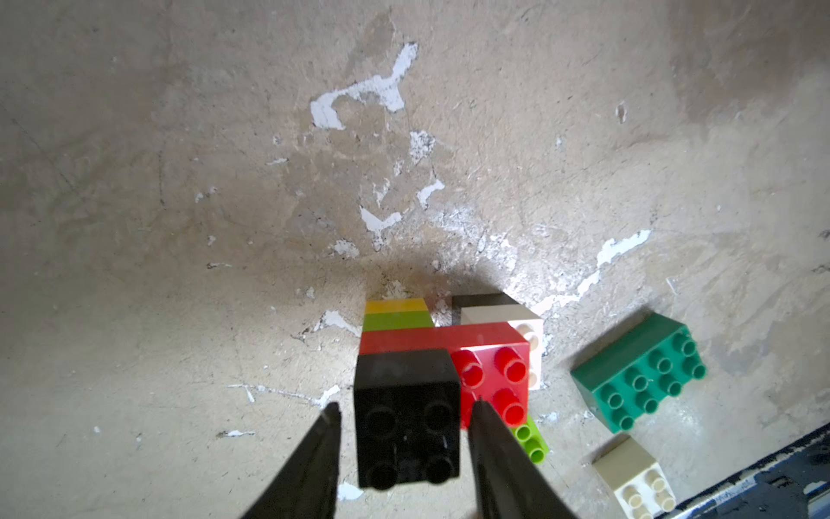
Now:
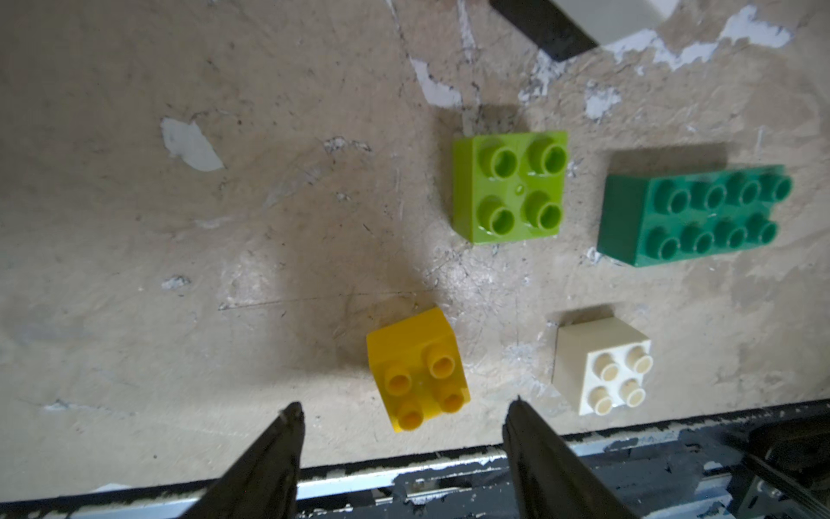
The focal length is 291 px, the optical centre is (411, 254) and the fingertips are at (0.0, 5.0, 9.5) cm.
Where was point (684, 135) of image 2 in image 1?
[609, 321]
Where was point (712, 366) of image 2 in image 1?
[749, 419]
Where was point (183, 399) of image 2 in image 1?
out of view
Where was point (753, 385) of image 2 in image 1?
[806, 411]
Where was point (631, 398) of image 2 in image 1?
[665, 504]
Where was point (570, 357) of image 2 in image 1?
[610, 485]
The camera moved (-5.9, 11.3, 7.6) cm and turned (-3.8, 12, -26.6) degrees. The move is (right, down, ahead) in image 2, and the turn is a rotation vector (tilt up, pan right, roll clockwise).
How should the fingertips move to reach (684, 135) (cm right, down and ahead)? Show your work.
Same point in image 1: (609, 321)
Lens distortion: small
With the camera's turn undone = (609, 321) rotated by (3.8, -12, 26.6) degrees = (490, 355)
Parallax in y = 355 − 135 = 220 px
Pixels from centre = 355 − 254 = 101 px
Depth = (focal length × move down − pixels from centre × move ahead) ÷ parallax = (291 × 11.3 − 101 × 7.6) ÷ 220 = (3288.3 − 767.6) ÷ 220 = 2520.7 ÷ 220 = 11.5 cm
Right of the camera ≈ 10.8 cm
Down from the camera ≈ -4.4 cm
Offset = (right, down, depth) − fingertips = (10.8, -4.4, 11.5) − (0.0, 5.0, 9.5) = (10.8, -9.4, 2.0) cm
Would closing now pinch that exact spot? no
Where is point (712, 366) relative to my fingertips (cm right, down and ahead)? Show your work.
Same point in image 1: (749, 419)
Lens distortion: small
With the camera's turn undone = (749, 419) rotated by (3.8, -12, 26.6) degrees = (546, 467)
Parallax in x = 546 − 712 = -166 px
Pixels from centre = 546 − 411 = 135 px
Depth = (focal length × move right − pixels from centre × move ahead) ÷ parallax = (291 × (-5.9) − 135 × 7.6) ÷ (-166) = (-1716.9 − 1026) ÷ (-166) = -2742.9 ÷ (-166) = 16.5 cm
Right of the camera ≈ 17.1 cm
Down from the camera ≈ 6.0 cm
Offset = (right, down, depth) − fingertips = (17.1, 6.0, 16.5) − (0.0, 5.0, 9.5) = (17.1, 1.0, 7.0) cm
Would closing now pinch that exact spot? no
